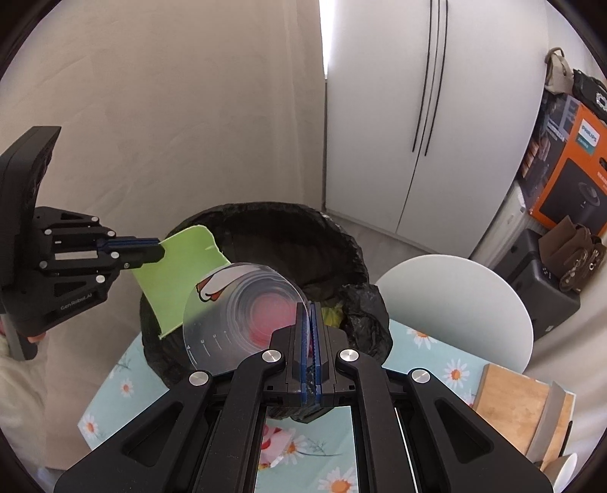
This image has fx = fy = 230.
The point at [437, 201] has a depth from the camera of 41.6 inches.
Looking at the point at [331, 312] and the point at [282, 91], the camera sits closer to the point at [331, 312].
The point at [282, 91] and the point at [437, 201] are 36.1 inches apart.
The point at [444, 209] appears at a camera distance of 41.7 inches.
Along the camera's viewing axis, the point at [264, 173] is 33.6 inches out.
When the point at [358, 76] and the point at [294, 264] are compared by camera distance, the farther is the point at [358, 76].
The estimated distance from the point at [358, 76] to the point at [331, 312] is 41.4 inches.
